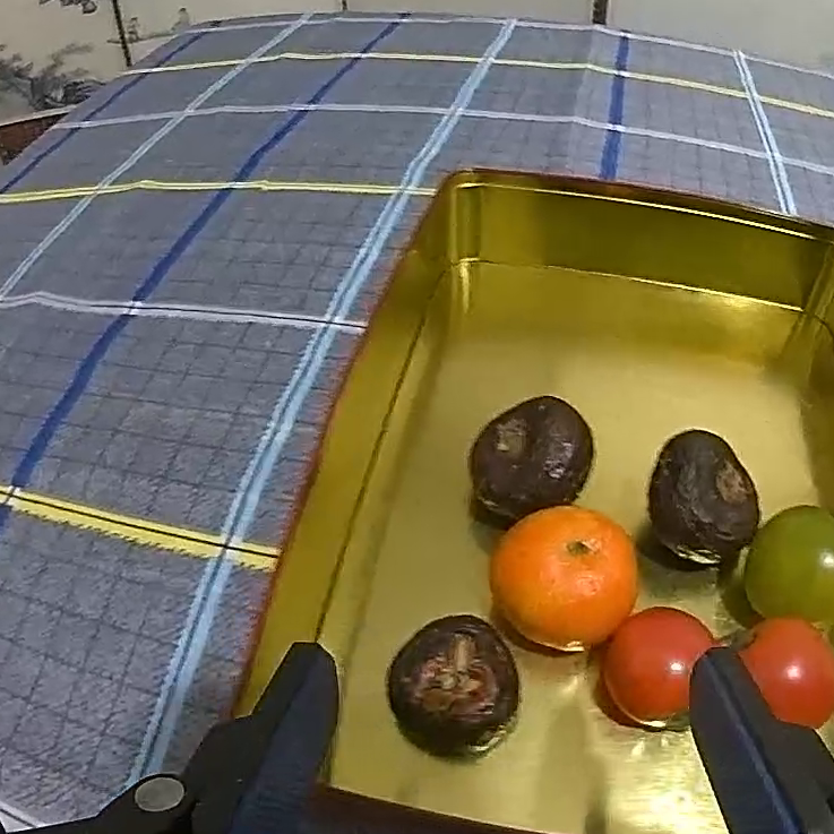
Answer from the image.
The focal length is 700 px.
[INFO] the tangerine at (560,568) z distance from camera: 176 millimetres.
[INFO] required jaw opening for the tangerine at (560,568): 39 millimetres.
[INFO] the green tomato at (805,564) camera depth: 181 millimetres.
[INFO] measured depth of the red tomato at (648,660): 168 millimetres.
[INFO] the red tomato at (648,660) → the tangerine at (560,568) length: 33 millimetres.
